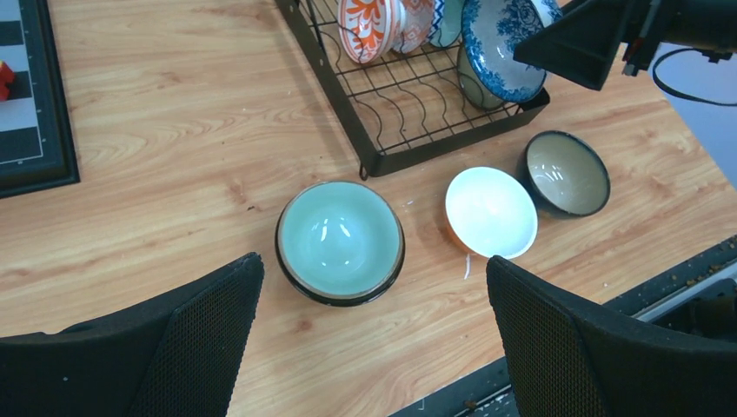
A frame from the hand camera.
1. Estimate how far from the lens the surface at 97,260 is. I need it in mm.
Roughly 372 mm from the viewpoint.
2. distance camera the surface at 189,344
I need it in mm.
92 mm from the camera.
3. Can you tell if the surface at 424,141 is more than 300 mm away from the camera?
Yes.
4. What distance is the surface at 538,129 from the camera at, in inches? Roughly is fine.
The depth is 23 in.
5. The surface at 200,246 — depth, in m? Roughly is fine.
Roughly 0.40 m from the viewpoint.
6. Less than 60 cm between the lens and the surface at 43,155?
Yes.
